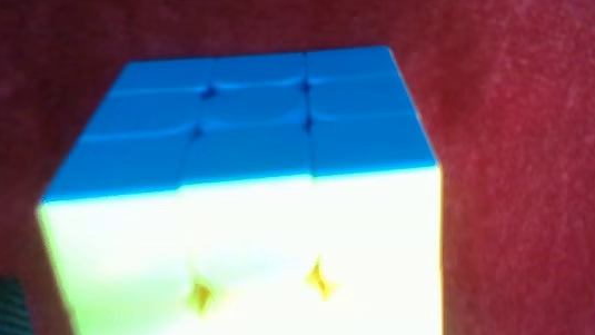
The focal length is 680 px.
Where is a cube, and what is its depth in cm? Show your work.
Pixel: (254, 242)
Endpoints: (44, 230), (439, 227)
Size in pixels = sqrt((439 - 44)^2 + (230 - 227)^2) = 395 px
Real size: about 5.7 cm
Depth = focal length * real size / size in pixels = 680 * 5.7 / 395 = 9.8 cm
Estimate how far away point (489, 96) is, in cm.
15.7
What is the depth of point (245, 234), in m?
0.10
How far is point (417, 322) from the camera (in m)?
0.11
